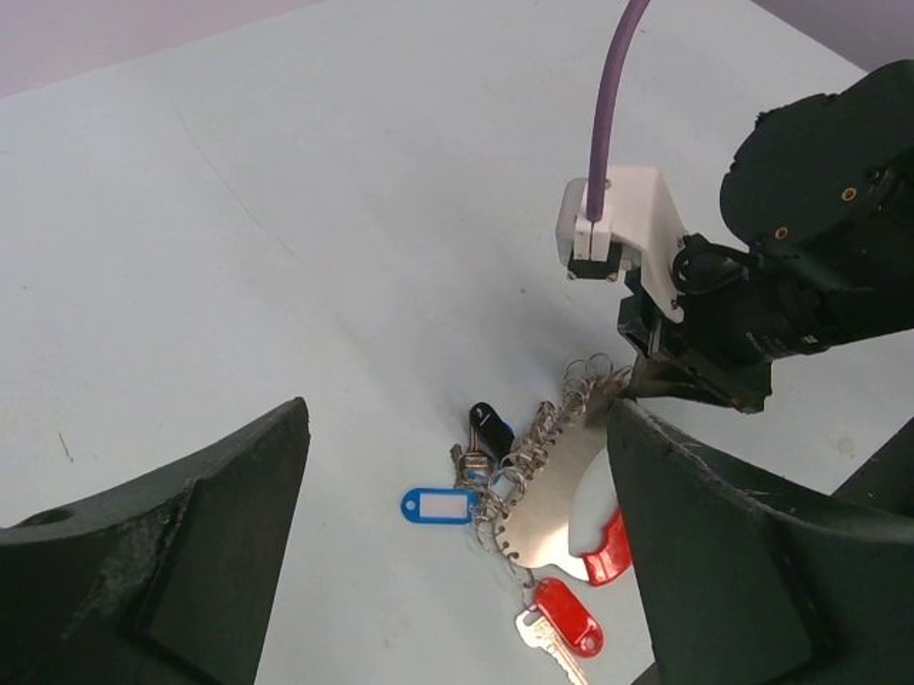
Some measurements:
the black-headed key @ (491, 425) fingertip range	22.5 centimeters
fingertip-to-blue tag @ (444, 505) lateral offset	0.9 centimeters left
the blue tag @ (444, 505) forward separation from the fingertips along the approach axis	6.3 centimeters
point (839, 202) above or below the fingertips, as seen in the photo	above
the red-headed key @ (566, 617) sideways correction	6.2 centimeters right
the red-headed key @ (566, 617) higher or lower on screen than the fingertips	lower
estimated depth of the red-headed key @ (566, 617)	32.0 centimeters
